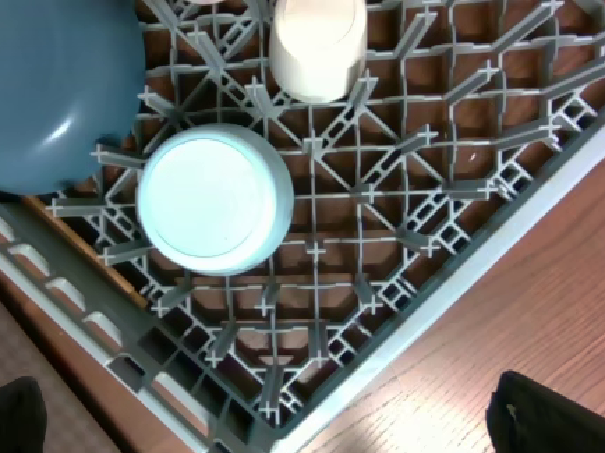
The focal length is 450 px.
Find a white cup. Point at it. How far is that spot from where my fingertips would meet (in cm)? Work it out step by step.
Where the fingertips would meet: pixel (258, 415), depth ~ 9.5 cm
White cup: pixel (317, 36), depth ~ 28.2 cm
Ahead = object depth - fingertip depth = 28.2 - 9.5 = 18.7 cm
Right of the fingertips ~ 3.6 cm
Down from the fingertips ~ -16.7 cm
Distance = sqrt(ahead**2 + right**2 + down**2) = sqrt(18.7**2 + 3.6**2 + (-16.7)**2) = 25.3 cm
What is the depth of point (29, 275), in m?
0.332
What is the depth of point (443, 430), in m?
0.409
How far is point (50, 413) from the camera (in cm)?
44.3
